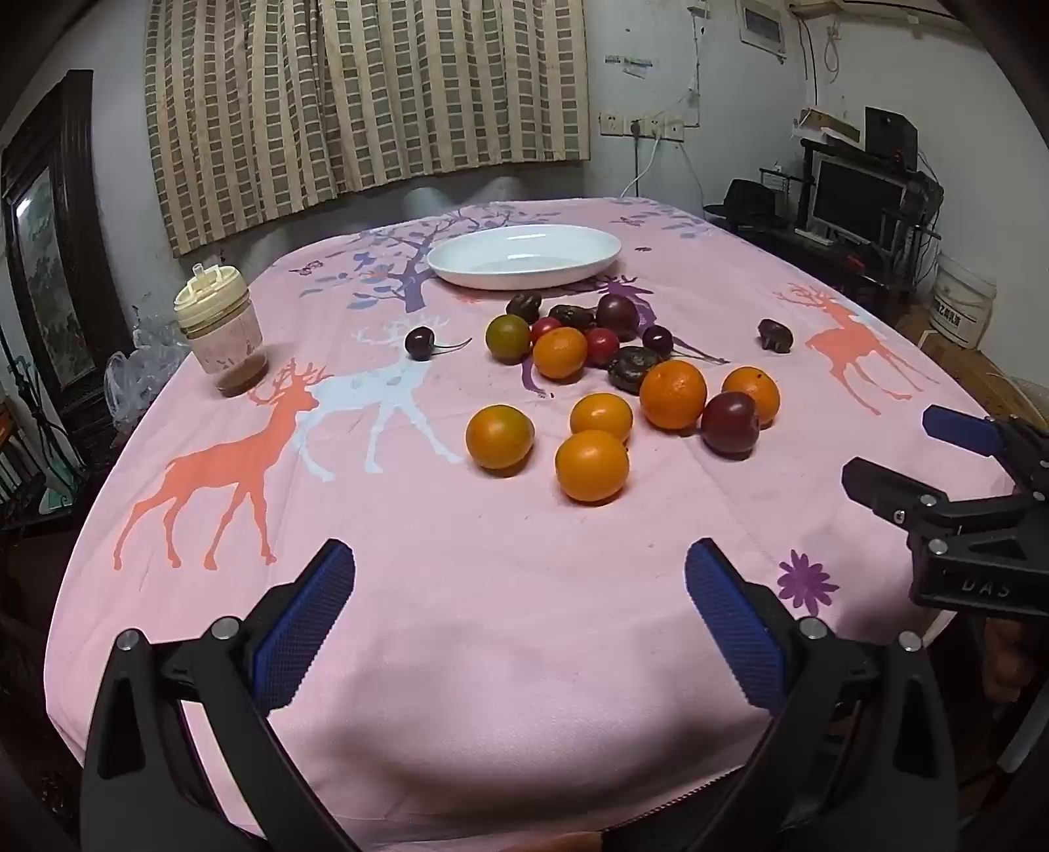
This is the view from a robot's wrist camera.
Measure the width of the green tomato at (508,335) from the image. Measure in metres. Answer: Something like 0.036 metres.
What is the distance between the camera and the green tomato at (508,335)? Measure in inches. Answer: Close to 12.4 inches.
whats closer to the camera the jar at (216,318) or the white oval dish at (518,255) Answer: It looks like the jar is nearer.
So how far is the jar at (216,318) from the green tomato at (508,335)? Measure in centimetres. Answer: Around 27.4 centimetres.
